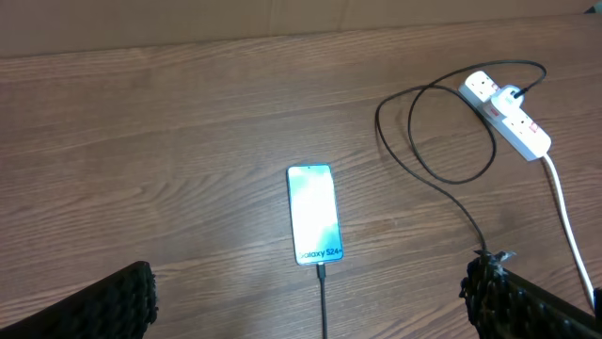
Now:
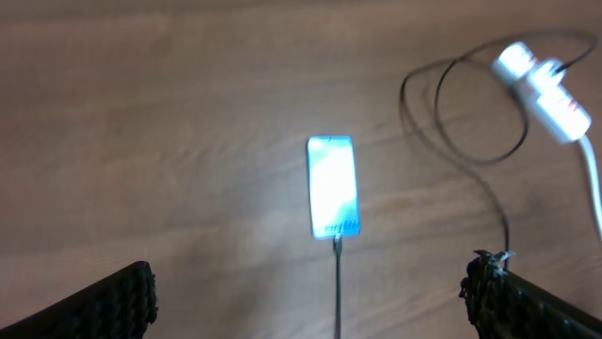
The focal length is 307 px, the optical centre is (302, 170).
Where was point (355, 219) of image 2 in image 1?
[337, 245]
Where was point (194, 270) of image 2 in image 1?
[176, 305]
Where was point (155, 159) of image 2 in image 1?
[136, 193]
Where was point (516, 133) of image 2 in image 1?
[486, 153]
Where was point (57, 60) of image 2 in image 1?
[35, 98]
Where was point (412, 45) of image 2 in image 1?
[384, 74]
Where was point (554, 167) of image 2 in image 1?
[523, 183]
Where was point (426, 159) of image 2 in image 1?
[403, 182]
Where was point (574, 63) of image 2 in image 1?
[530, 88]
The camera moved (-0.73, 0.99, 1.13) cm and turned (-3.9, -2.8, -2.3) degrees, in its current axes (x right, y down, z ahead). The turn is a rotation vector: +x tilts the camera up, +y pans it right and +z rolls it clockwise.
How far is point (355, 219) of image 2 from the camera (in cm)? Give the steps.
Same point in image 1: (337, 245)
Lens distortion: small
Without the rotation = (337, 245) rotated by (3.9, 2.8, 2.3) degrees = (349, 225)
Shift in x = 349 − 355 = -6 px, too small to triangulate
Depth ≈ 47.9 cm
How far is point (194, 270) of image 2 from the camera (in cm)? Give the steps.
Same point in image 1: (176, 305)
Lens distortion: small
Without the rotation = (176, 305) rotated by (3.9, 2.8, 2.3) degrees = (192, 274)
Shift in y = 274 − 270 = 4 px, too small to triangulate
Depth ≈ 43.8 cm
